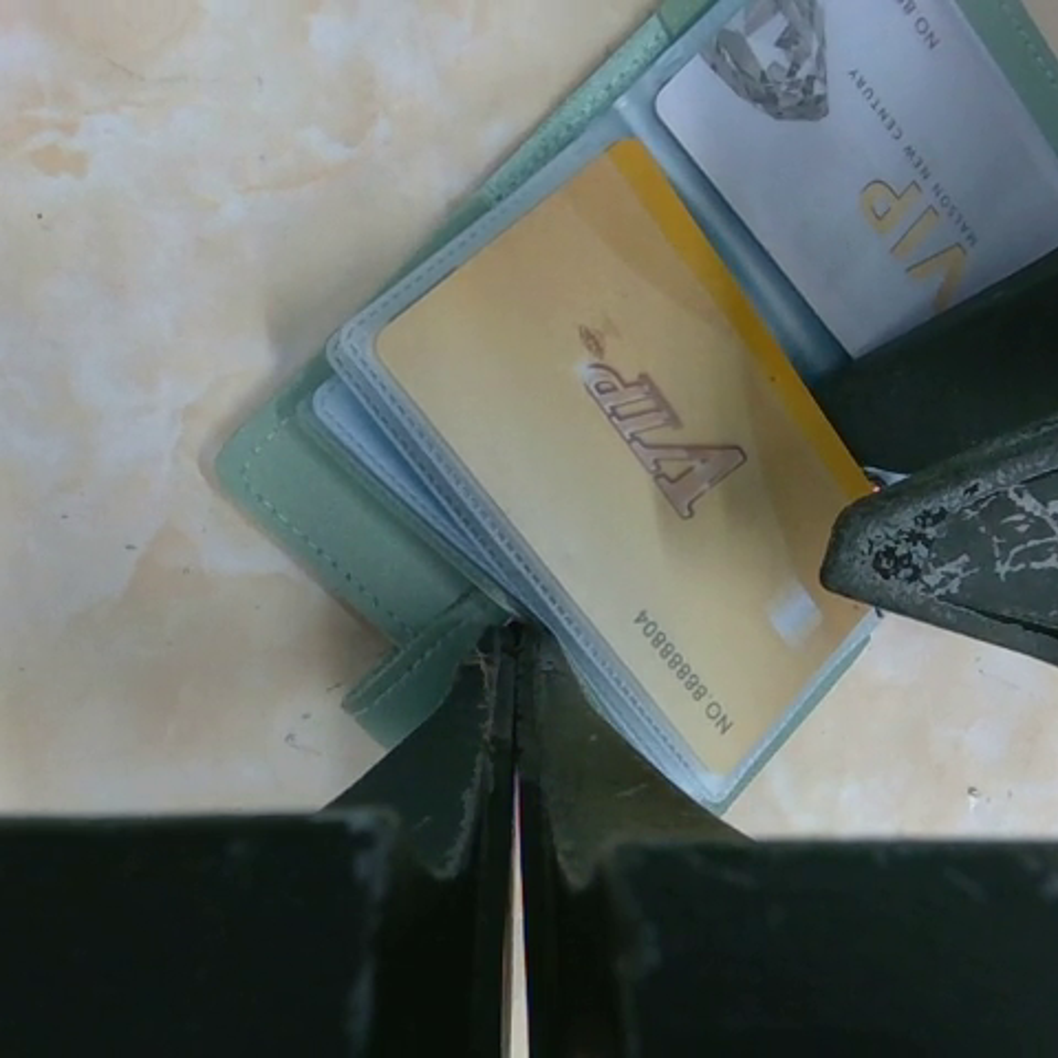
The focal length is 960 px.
[INFO] depth reading for the gold card: 140 mm
[INFO] est. length of the gold card: 85 mm
